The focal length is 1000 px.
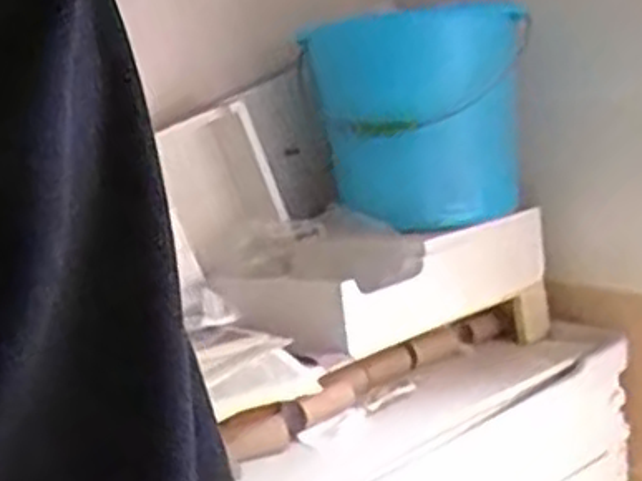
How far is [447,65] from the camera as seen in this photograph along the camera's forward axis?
141.1 centimetres

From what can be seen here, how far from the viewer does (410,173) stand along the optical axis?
142.6cm

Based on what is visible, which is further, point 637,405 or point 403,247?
point 637,405

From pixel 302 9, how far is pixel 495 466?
2.446 ft

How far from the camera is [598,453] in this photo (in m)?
1.49

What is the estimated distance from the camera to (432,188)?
1.41 metres

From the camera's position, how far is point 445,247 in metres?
1.40

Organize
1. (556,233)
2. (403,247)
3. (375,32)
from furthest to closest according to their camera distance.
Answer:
(556,233) → (375,32) → (403,247)

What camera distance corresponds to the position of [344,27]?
4.966 ft

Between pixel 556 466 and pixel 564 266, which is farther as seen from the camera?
pixel 564 266

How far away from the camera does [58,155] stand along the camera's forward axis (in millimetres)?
205

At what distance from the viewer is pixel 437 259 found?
55.53 inches

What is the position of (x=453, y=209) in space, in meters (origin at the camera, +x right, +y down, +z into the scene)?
(0.188, -0.044, 1.406)

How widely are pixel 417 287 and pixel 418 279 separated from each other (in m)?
0.03

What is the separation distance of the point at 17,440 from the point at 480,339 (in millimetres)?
1390

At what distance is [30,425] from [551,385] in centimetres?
132.5

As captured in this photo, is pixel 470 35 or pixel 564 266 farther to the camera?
pixel 564 266

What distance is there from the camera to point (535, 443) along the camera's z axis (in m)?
1.43

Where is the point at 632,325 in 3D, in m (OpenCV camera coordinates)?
(0.503, 0.138, 1.591)

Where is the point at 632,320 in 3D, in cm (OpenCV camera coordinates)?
(50.3, 13.0, 159.2)

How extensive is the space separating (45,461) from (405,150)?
127.3cm

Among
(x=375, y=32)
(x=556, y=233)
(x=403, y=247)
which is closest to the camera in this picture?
(x=403, y=247)

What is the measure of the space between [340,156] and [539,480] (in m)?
0.55
